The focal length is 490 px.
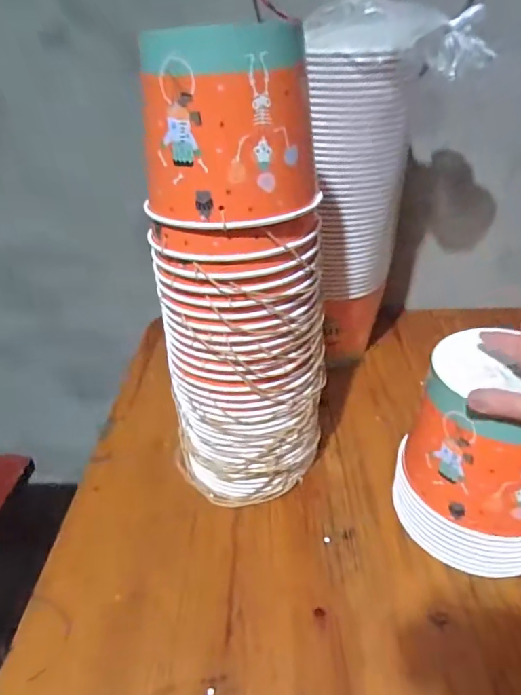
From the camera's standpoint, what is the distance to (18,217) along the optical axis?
2.960 ft

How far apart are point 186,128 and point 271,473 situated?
1.183 feet

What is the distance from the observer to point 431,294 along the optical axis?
0.89 meters

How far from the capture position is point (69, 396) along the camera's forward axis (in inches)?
45.25

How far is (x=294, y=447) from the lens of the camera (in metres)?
0.54

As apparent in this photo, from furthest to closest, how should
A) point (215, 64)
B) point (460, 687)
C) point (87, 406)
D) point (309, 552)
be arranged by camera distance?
point (87, 406)
point (309, 552)
point (460, 687)
point (215, 64)

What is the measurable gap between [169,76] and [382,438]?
478 millimetres

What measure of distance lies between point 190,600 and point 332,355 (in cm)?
40.3

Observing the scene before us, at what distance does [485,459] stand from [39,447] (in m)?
1.16

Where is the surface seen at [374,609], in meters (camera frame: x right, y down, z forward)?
(0.105, 0.243, 0.451)

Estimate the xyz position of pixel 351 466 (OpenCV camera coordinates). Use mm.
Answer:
(112, 146, 595)

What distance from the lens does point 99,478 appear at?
59.1 cm

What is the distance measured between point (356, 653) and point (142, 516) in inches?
10.37

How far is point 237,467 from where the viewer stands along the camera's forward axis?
539mm

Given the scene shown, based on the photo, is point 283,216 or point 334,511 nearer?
point 283,216

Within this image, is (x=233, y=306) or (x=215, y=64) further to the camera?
(x=233, y=306)

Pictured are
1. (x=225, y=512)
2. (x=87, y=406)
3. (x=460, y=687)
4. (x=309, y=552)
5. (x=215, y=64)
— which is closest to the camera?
(x=215, y=64)

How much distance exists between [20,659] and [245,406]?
0.30m

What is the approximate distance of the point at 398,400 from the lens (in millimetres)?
702

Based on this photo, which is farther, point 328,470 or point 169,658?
point 328,470

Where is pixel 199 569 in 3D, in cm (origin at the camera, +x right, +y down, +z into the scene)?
(-6.2, 22.6, 49.4)

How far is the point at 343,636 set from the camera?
0.43 metres

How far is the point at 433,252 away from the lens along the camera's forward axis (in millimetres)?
859
